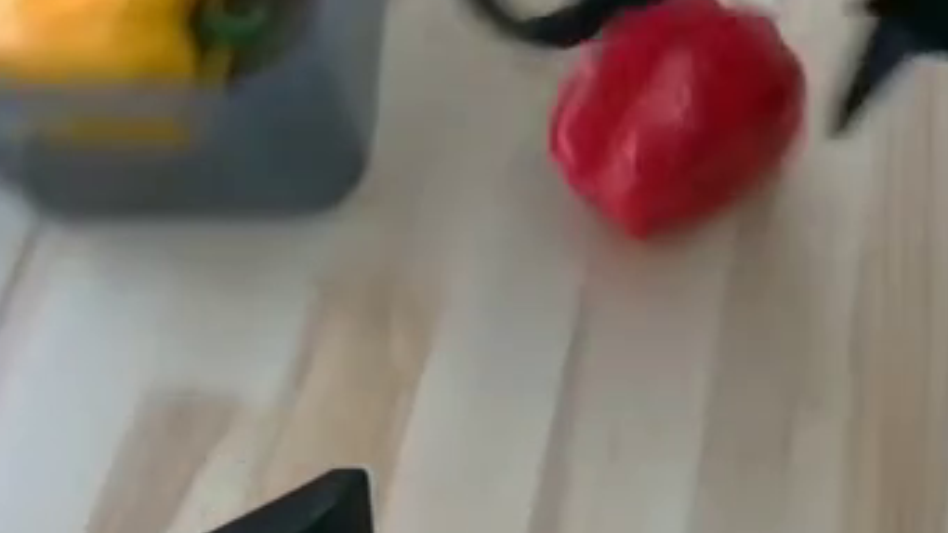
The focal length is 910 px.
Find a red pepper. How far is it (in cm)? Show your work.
Position in the image: (687, 87)
Edges: (568, 181), (779, 40)
Size in pixels = sqrt((779 - 568)^2 + (181 - 40)^2) = 254 px
Actual size: about 7.7 cm
Distance = focal length * actual size / size in pixels = 910 * 7.7 / 254 = 27.6 cm
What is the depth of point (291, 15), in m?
0.340
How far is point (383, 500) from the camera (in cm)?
27.7
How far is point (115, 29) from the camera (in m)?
0.258
